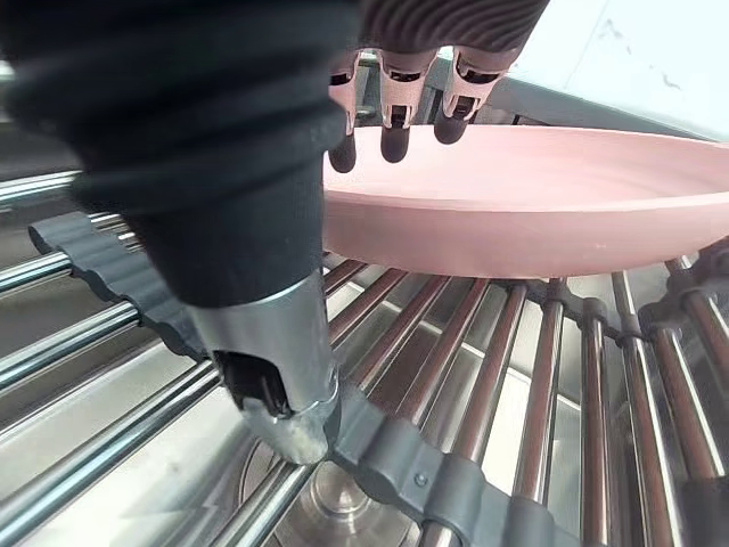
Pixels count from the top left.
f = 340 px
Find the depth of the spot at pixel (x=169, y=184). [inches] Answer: Around 1.6 in.
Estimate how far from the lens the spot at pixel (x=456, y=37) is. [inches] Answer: Around 2.8 in.
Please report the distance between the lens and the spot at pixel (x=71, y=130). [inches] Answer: Around 1.5 in.
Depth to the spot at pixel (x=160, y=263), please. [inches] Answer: Around 2.0 in.
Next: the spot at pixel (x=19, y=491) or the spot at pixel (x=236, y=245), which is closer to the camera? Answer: The spot at pixel (x=236, y=245).
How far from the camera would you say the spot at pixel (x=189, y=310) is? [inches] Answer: Around 2.1 in.
